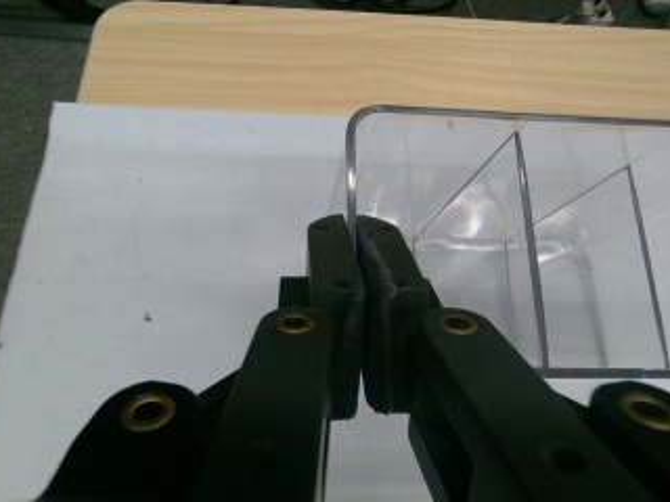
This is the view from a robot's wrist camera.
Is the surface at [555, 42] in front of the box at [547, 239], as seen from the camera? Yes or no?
no
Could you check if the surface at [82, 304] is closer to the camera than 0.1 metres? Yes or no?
no
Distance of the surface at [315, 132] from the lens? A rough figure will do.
In camera coordinates, the surface at [315, 132] has a depth of 23 centimetres.
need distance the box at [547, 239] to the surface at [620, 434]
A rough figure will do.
A string stretched from the box at [547, 239] to the surface at [620, 434] would measure 17 centimetres.
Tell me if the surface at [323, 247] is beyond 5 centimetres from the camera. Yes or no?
yes
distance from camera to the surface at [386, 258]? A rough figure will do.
The estimated depth of the surface at [386, 258] from the camera is 9 centimetres.
